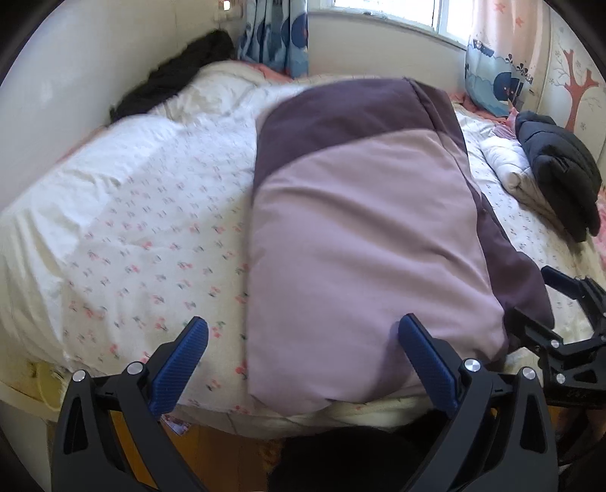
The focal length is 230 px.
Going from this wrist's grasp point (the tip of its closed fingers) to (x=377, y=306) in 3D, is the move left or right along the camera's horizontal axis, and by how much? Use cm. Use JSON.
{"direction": "right", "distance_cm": 4.4}

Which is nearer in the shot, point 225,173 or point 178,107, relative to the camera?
point 225,173

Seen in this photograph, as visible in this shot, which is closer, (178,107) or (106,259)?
(106,259)

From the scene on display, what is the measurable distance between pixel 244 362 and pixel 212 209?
23.0cm

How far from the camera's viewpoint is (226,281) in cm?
25.4

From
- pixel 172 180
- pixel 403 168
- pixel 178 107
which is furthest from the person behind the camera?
pixel 178 107

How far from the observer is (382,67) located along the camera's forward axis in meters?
0.893

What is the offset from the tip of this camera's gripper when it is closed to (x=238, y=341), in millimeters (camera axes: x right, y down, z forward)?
(-62, 50, 80)

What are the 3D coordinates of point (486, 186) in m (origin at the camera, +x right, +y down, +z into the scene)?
(0.450, -0.164, 0.426)

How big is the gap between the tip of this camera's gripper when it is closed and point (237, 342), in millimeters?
113

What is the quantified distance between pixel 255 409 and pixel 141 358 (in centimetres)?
13.2

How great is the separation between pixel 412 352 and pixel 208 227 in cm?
29.1

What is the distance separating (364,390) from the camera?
115 millimetres

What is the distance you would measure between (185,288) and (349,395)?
0.688ft

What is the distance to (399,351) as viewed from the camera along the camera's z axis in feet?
0.391

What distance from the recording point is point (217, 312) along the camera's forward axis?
0.748ft

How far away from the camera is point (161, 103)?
1.918 ft

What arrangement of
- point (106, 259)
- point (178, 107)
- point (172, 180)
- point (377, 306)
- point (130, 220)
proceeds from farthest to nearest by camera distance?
point (178, 107), point (172, 180), point (130, 220), point (106, 259), point (377, 306)

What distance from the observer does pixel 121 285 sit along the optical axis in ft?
0.777

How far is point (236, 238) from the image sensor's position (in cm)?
29.7

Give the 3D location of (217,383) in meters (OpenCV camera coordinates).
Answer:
(-0.079, 0.121, 0.183)

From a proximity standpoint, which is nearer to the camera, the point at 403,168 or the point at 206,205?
the point at 403,168

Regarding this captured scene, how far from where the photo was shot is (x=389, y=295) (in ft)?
0.426

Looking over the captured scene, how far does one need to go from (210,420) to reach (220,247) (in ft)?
0.681

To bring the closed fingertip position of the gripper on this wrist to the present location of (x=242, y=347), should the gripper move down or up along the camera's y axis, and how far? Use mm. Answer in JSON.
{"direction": "down", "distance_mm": 55}

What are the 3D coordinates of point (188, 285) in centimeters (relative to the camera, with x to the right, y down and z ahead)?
(-13.2, 3.7, 24.6)

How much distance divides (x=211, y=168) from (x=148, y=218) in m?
0.163
